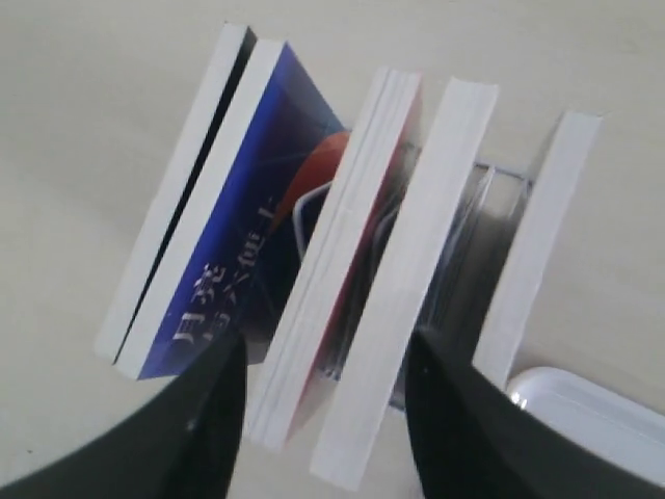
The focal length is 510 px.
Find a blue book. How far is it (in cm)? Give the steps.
Position in the image: (277, 120)
Edge pixels: (171, 374), (305, 72)
Apparent size = √((305 - 171)² + (374 - 72)²) = 330 px
Real size ≈ 13.7 cm
Distance from the camera = focal length × real size / apparent size = 510 × 13.7 / 330 = 21.2 cm
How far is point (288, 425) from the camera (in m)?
0.168
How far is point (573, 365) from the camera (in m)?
0.340
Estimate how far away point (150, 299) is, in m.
0.189
